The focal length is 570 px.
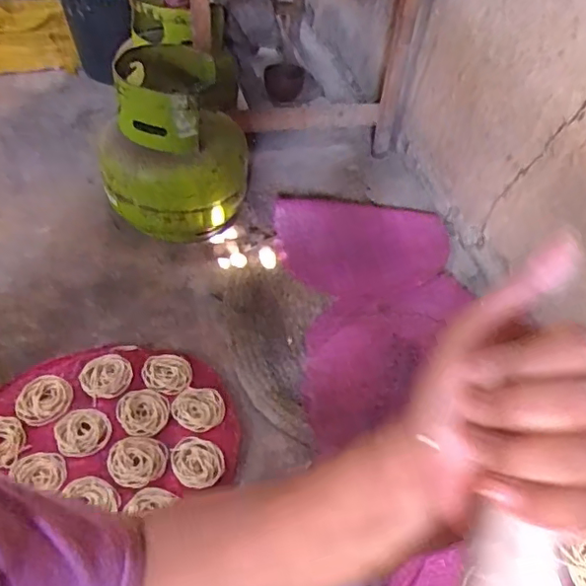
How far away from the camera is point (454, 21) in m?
1.09

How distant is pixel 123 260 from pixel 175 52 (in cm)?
40.8

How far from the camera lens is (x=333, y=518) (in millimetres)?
279

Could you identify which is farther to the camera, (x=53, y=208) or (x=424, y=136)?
(x=424, y=136)

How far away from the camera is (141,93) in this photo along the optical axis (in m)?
0.96

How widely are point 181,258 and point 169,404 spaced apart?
343 mm

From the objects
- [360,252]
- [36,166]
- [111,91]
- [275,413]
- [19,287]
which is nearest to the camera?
[275,413]

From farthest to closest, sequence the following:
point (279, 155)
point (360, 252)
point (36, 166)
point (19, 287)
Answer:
point (279, 155)
point (36, 166)
point (360, 252)
point (19, 287)

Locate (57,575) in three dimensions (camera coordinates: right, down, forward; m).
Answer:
(-0.115, 0.138, 0.280)

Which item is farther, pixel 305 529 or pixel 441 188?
pixel 441 188

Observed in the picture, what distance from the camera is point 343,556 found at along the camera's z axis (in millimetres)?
283

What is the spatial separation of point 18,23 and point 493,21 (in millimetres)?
1710

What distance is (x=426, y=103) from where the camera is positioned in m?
1.22

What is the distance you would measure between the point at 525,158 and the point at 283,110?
21.74 inches

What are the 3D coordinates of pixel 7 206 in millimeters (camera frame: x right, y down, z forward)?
(-586, -177, 1179)

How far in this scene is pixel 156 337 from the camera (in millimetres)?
931

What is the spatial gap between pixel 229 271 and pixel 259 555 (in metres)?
0.81

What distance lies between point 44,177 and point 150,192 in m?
0.39

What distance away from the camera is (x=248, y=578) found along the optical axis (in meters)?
0.31

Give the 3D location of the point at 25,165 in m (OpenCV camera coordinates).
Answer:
(-0.603, -0.288, 1.294)

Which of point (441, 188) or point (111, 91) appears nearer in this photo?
point (441, 188)

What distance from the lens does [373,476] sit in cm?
26.5

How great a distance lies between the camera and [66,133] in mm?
1408
